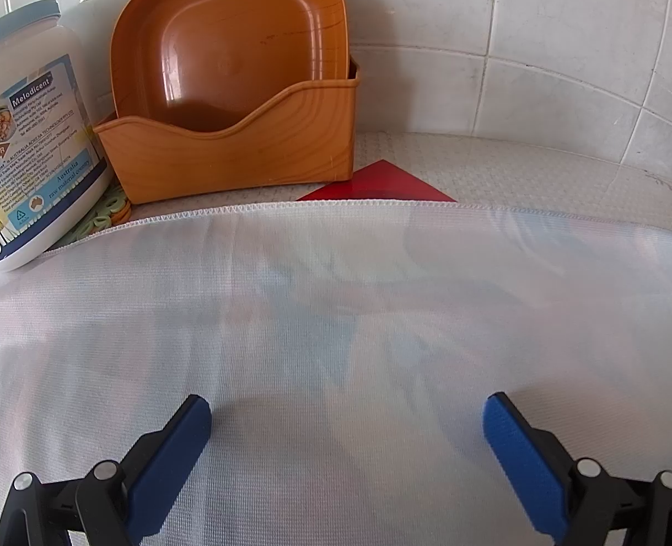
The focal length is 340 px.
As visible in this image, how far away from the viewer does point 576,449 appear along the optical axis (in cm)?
9.1

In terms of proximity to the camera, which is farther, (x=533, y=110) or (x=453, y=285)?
(x=533, y=110)

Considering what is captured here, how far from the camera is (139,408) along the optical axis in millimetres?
109

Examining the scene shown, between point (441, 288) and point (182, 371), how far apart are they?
114 mm

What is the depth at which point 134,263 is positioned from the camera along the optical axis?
5.98 inches

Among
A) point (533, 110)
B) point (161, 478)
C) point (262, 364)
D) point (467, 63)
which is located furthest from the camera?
point (533, 110)

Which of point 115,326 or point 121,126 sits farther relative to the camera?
point 121,126

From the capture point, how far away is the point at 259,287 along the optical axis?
0.474 ft

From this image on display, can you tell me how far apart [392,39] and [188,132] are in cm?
15.7

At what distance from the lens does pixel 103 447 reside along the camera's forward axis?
98 mm

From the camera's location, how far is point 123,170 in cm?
17.3

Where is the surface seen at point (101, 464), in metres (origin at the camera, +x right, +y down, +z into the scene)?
(-0.061, 0.046, 0.060)

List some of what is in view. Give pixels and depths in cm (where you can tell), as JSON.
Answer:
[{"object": "thin white mesh cloth", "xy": [350, 303]}, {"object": "red card", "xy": [377, 185], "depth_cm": 20.0}]

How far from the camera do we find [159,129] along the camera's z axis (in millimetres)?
158

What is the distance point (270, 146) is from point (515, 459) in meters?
0.181

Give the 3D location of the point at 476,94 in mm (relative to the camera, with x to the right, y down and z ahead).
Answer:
(112, -148, 230)

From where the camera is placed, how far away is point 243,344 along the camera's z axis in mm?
128

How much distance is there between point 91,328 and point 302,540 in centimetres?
13.3
